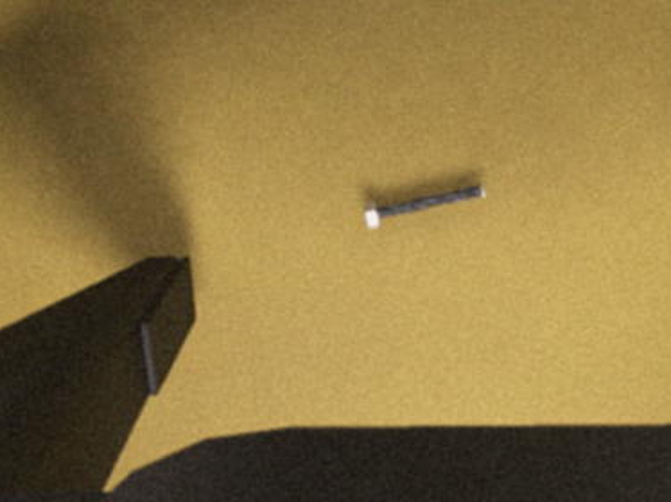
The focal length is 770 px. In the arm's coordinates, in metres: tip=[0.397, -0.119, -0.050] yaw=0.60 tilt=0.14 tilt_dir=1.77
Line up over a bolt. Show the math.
Bolt: at (418, 205)
Where the gripper would land: (464, 272)
Offset right in the image ~ -0.009 m
Offset up in the image ~ 0.015 m
Image right, in the arm's axes = (cos(yaw), sin(yaw)) = (cos(0.60), sin(0.60)) = (0.825, 0.565)
Image up, in the arm's axes = (-sin(yaw), cos(yaw)) = (-0.565, 0.825)
Move = offset right * image right + offset up * image up = -0.009 * (0.825, 0.565) + 0.015 * (-0.565, 0.825) = (-0.016, 0.007) m
New position = tip + move = (0.397, -0.119) + (-0.016, 0.007) = (0.381, -0.112) m
Length of the move = sqrt((-0.016)**2 + 0.007**2) = 0.017 m
Already lined up (within 0.02 m)? 0.017 < 0.02, so yes
